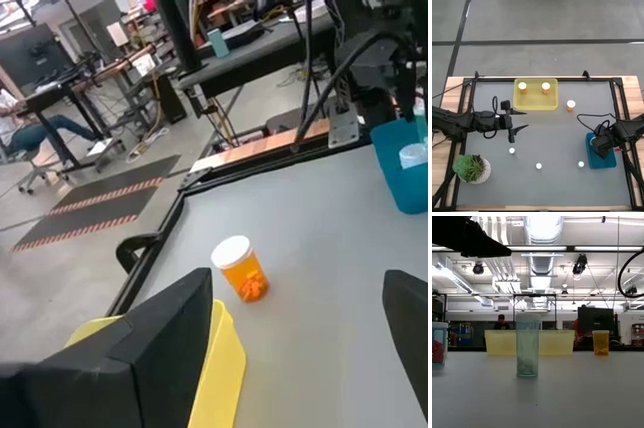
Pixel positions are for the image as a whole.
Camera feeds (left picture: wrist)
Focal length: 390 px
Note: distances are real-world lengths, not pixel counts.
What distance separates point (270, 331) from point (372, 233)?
Approx. 16.9 centimeters
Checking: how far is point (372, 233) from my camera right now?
Approx. 44.3 centimeters
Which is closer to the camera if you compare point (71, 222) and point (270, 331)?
Point (270, 331)
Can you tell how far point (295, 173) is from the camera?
Approx. 64.8 centimeters
